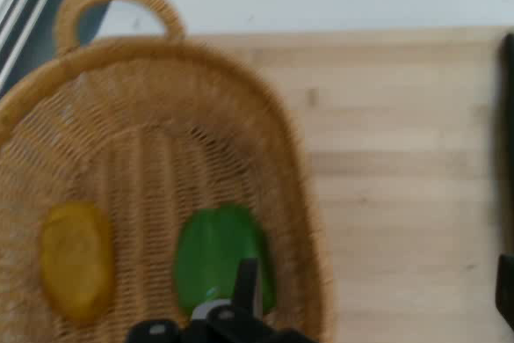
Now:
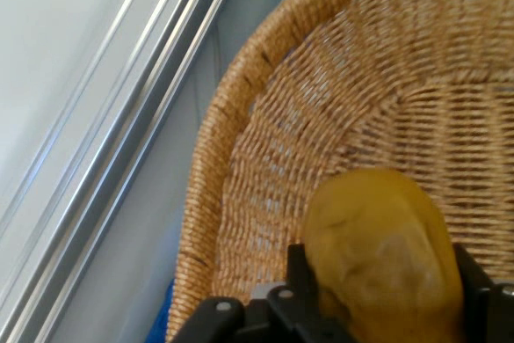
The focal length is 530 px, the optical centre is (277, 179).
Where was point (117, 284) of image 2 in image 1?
out of view
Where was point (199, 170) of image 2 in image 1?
out of view
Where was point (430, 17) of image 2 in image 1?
[121, 91]
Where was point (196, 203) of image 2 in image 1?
out of view
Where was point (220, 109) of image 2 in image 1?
out of view
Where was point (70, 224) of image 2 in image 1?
out of view
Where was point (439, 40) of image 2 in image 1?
[130, 104]
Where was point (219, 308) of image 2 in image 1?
on the gripper
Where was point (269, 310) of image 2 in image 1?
on the gripper
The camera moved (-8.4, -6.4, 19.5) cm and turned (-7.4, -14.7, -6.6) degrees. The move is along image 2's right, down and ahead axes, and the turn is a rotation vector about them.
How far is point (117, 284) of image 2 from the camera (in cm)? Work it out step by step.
In image 1: out of view, so can't triangulate
Depth by eye ≈ 48.4 cm
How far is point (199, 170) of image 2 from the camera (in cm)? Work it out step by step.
In image 1: out of view, so can't triangulate
Depth by eye ≈ 24.5 cm
